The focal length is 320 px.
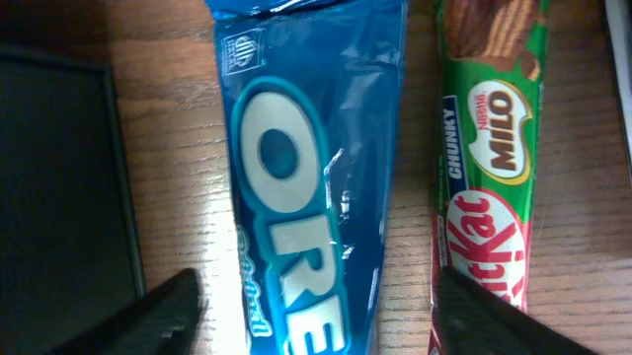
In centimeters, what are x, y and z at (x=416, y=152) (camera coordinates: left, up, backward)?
(-3.5, 0.8, -10.9)

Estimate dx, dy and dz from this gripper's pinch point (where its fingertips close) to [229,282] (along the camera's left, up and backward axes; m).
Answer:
(0.034, -0.008, -0.035)

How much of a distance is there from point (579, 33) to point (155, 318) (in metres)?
0.141

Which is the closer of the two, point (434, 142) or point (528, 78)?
point (528, 78)

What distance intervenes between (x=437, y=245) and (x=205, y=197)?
0.085m

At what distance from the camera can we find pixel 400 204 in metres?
0.114

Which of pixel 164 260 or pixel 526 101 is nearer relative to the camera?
pixel 526 101

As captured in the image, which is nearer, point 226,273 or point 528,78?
point 528,78

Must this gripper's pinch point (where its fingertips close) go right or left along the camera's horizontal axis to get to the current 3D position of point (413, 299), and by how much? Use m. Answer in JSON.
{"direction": "right", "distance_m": 0.038}

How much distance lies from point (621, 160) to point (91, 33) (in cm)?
18.6

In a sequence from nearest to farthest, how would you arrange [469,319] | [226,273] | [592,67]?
[469,319] → [592,67] → [226,273]

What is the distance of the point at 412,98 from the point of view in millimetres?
106

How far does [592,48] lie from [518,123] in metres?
0.044

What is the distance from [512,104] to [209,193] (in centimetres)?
10.3

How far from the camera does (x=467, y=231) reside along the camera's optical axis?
0.089 meters

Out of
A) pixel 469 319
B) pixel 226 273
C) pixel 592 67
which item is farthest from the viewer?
pixel 226 273

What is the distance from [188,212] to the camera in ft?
0.411

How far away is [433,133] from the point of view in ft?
0.352

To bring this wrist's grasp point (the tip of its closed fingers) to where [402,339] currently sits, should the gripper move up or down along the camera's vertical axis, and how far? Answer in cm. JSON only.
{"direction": "down", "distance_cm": 3.0}

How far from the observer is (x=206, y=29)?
0.359 feet

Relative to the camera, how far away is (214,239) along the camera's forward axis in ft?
0.414

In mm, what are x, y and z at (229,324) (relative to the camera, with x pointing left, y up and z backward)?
(35, -63, -134)

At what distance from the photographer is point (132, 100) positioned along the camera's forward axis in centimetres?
11.8

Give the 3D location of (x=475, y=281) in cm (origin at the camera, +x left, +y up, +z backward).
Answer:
(-4.5, -2.9, -8.8)

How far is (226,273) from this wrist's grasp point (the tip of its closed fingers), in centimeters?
4.9

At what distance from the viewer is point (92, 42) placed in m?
0.116

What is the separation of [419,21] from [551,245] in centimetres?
8.9
